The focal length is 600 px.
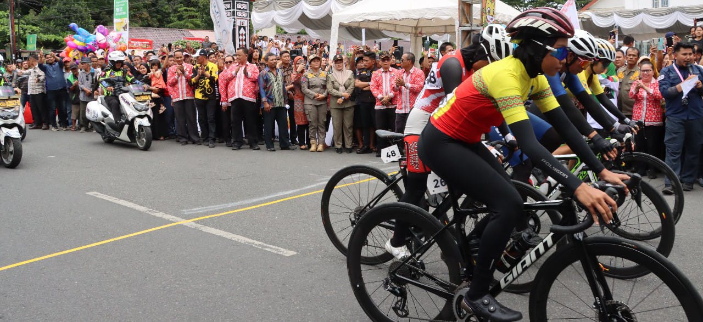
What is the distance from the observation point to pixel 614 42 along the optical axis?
539 inches

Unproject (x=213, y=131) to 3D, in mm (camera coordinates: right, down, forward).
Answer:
(-2997, -644, 13109)

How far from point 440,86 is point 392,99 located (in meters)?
6.84

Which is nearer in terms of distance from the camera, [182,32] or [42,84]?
[42,84]

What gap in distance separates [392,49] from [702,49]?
7.52 m

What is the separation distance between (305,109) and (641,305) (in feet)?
31.1

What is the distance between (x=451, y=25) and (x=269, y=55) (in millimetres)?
7528

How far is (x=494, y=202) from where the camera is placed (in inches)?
125

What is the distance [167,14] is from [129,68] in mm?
54143

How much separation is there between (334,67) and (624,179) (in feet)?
32.3

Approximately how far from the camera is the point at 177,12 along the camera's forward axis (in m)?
64.5

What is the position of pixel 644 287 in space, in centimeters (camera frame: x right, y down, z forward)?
(155, 67, 319)

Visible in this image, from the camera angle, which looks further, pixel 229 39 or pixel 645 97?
pixel 229 39

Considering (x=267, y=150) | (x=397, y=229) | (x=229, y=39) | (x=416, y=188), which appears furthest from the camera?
(x=229, y=39)

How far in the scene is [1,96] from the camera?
10.5 m

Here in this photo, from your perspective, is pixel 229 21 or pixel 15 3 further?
pixel 15 3

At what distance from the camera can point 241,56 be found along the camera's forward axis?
39.8 feet

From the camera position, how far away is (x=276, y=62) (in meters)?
12.5

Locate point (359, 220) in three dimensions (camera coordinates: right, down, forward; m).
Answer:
(0.05, 0.36, 3.67)

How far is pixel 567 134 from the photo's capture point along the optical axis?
10.7 ft

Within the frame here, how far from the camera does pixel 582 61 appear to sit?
11.4ft

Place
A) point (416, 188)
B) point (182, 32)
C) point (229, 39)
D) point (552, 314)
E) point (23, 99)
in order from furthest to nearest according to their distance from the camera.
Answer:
point (182, 32)
point (23, 99)
point (229, 39)
point (416, 188)
point (552, 314)

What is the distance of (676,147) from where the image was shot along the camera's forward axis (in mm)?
8211
